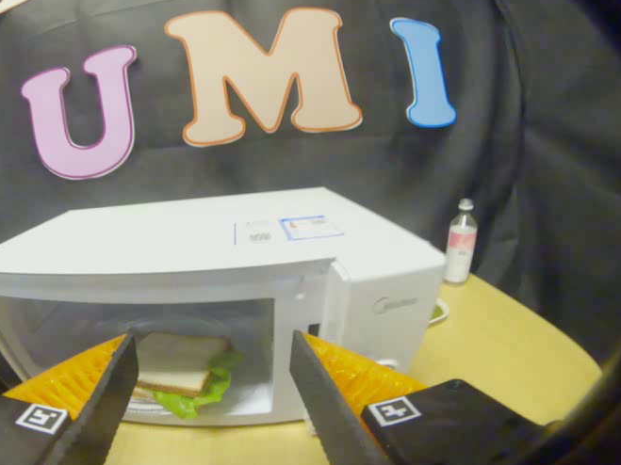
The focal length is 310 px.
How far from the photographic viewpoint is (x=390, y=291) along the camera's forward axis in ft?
0.66

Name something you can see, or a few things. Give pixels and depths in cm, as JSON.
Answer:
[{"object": "sandwich", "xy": [182, 372], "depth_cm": 27.3}, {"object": "open microwave", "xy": [208, 245], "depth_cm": 23.4}]

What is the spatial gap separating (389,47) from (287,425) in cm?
79.4

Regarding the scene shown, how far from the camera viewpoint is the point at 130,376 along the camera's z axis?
113 millimetres

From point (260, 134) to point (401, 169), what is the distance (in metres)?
0.33

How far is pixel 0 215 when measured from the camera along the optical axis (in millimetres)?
452

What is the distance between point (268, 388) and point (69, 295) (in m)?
0.24

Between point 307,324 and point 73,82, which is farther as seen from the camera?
point 73,82

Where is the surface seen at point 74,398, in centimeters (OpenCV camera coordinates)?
(-7.6, 7.3, 6.8)

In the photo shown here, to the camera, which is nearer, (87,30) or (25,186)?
(87,30)

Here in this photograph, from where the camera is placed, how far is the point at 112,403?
84 millimetres

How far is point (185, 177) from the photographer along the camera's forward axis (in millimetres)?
546

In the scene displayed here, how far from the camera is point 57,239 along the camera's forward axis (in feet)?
0.79

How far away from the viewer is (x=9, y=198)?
45.0 centimetres

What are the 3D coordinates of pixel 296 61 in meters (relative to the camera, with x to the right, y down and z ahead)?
(-0.001, -0.380, 0.514)

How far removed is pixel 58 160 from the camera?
0.47 m

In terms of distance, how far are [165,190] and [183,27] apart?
39.8 centimetres

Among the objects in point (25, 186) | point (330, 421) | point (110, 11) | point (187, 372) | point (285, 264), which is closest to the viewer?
point (330, 421)
